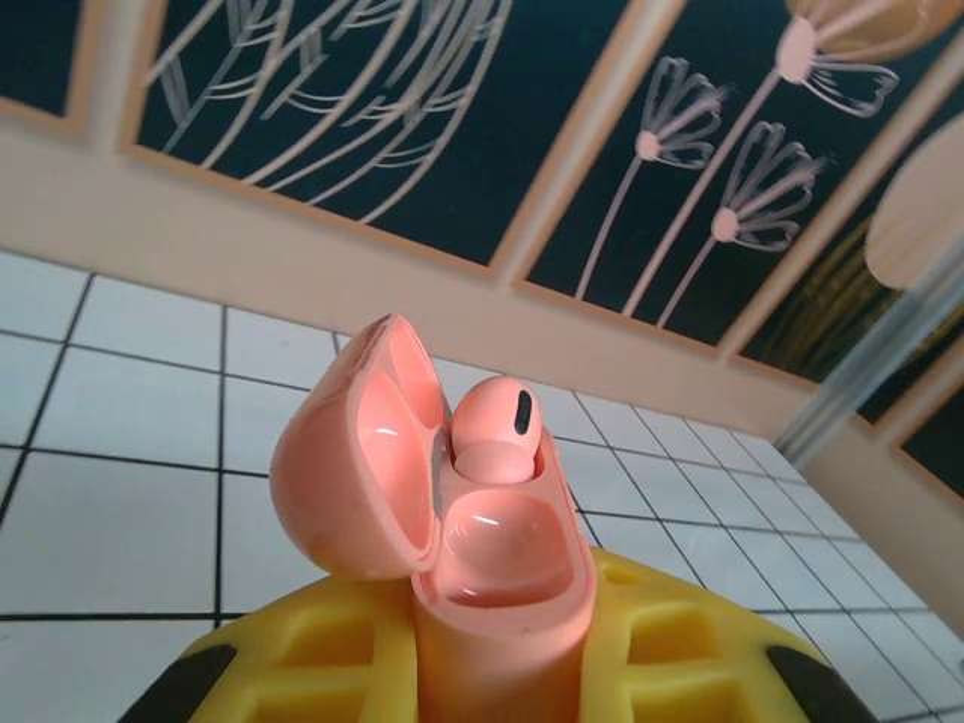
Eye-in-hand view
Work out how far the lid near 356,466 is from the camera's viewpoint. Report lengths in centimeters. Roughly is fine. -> The camera is separated from the lid near 356,466 by 6 centimeters.
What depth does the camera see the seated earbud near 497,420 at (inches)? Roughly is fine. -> The estimated depth of the seated earbud near 497,420 from the camera is 4 inches.
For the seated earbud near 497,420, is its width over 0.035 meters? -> no
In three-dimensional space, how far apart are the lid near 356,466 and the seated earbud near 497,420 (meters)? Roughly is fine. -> The segment joining the lid near 356,466 and the seated earbud near 497,420 has a length of 0.04 meters.
